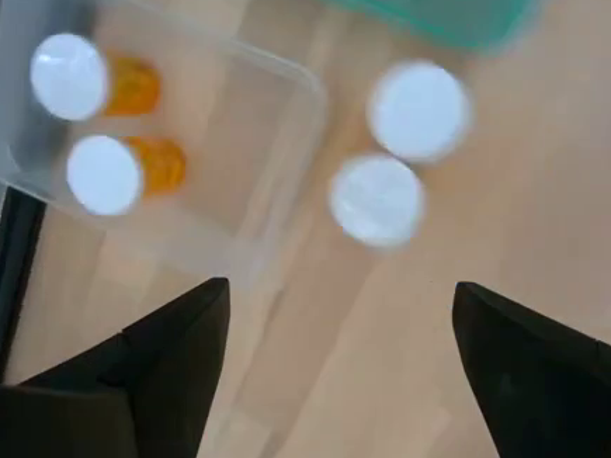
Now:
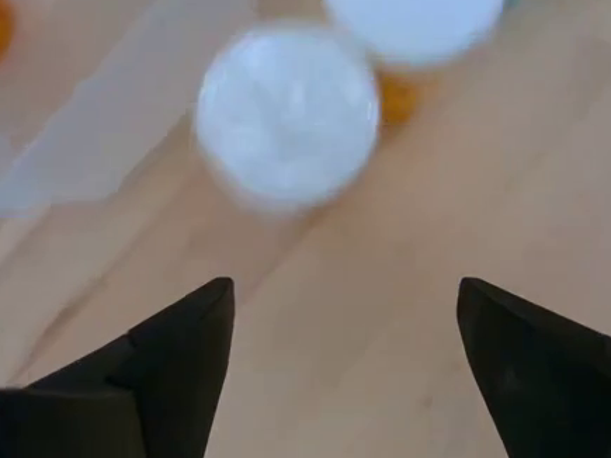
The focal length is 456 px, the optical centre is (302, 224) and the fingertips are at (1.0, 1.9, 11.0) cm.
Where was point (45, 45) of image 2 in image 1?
[208, 163]
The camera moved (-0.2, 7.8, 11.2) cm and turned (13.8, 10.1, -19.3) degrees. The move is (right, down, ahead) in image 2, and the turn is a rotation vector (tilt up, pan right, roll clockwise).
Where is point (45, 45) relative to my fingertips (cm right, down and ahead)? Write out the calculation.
Match in image 1: (208, 163)
Lens distortion: small
Without the rotation = (208, 163) rotated by (-13.8, -10.1, 19.3) degrees = (131, 229)
Shift in y = 229 − 45 = 184 px
Pixels from centre = 229 − 224 = 5 px
Depth = (focal length × move down − pixels from centre × move ahead) ÷ shift = (456 × 7.8 − 5 × 11.2) ÷ 184 = (3556.8 − 56) ÷ 184 = 3500.8 ÷ 184 = 19.0 cm
Right of the camera ≈ -10.8 cm
Down from the camera ≈ -7.6 cm
From the fingertips = (right, down, depth) − fingertips = (-10.8, -7.6, 19.0) − (1.0, 1.9, 11.0) = (-11.8, -9.5, 8.0) cm
Would the fingertips close on that exact spot? no
